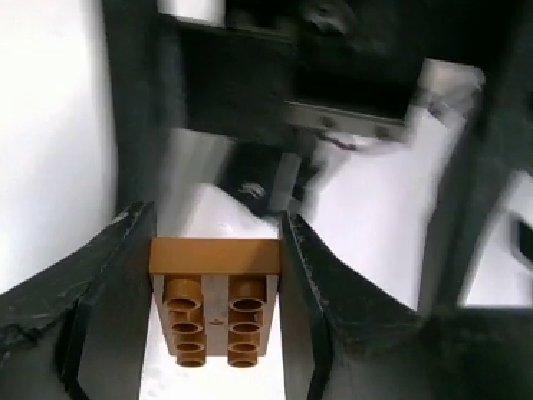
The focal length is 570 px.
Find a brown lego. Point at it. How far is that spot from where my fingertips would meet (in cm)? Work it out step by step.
Where the fingertips would meet: at (215, 222), depth ≈ 14.9 cm
Brown lego: at (214, 287), depth ≈ 13.9 cm
Forward = object depth - fingertip depth = 13.9 - 14.9 = -1.0 cm
Right of the fingertips ≈ 0.0 cm
Down from the fingertips ≈ 1.5 cm
Total distance = √(forward² + right² + down²) = √((-1.0)² + 0.0² + 1.5²) = 1.8 cm
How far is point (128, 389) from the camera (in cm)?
11.1
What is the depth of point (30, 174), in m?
0.440
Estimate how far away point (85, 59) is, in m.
0.520
